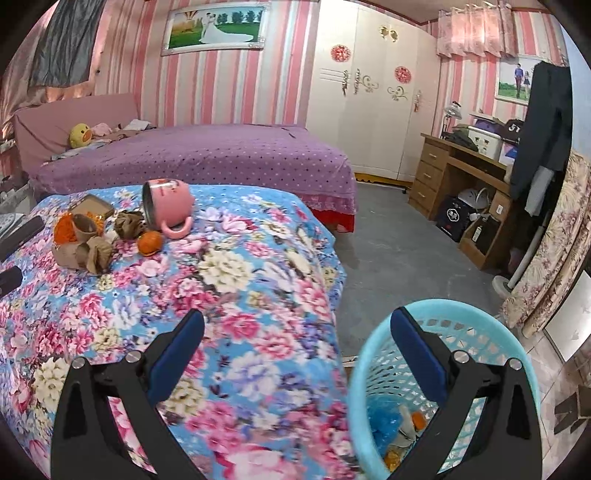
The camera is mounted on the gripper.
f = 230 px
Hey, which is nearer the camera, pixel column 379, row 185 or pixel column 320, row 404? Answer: pixel column 320, row 404
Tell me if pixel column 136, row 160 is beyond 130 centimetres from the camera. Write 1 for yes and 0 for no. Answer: 0
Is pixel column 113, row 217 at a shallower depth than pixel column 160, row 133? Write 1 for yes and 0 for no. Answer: 1
